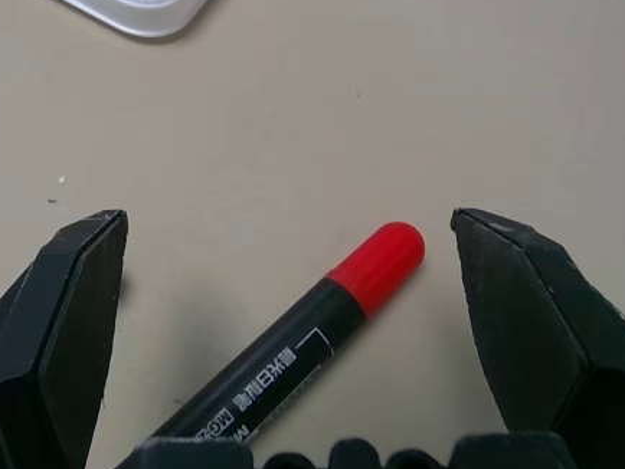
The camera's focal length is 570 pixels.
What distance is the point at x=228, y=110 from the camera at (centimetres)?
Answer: 19.6 cm
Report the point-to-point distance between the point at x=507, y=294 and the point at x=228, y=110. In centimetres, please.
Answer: 12.3 cm
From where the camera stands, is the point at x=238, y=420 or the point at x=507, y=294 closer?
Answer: the point at x=507, y=294
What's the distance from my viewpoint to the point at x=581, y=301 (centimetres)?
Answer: 9.2 cm
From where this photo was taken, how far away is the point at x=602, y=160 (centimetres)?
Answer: 22.1 cm
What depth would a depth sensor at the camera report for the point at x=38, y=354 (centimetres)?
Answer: 7.4 cm
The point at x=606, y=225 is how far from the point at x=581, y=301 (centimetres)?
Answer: 13.3 cm
